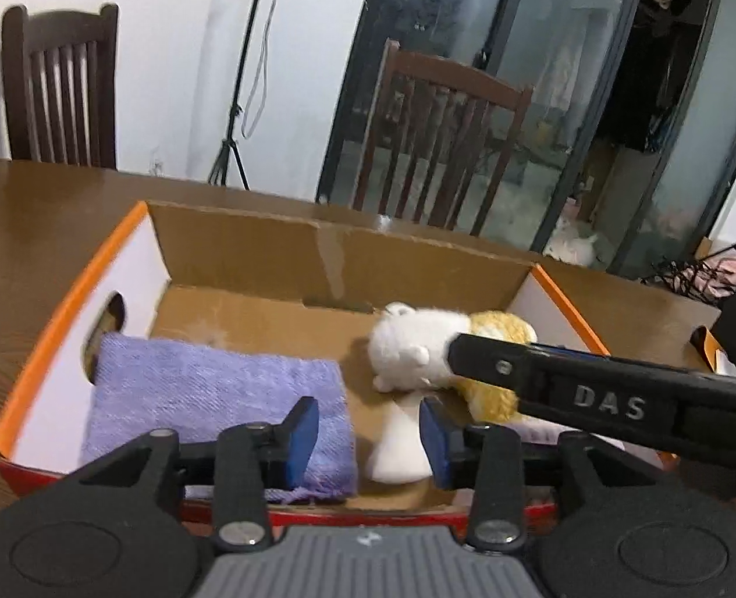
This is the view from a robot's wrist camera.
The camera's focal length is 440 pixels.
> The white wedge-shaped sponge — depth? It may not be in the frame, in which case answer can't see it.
about 9.2 inches
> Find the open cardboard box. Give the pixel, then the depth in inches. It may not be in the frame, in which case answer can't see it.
(257,255), 12.8 inches
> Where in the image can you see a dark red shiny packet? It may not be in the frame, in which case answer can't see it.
can't see it
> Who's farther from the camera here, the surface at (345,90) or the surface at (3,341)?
the surface at (345,90)
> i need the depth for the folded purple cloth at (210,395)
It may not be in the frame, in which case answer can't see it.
about 7.9 inches
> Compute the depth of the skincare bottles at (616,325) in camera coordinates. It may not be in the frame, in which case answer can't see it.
can't see it
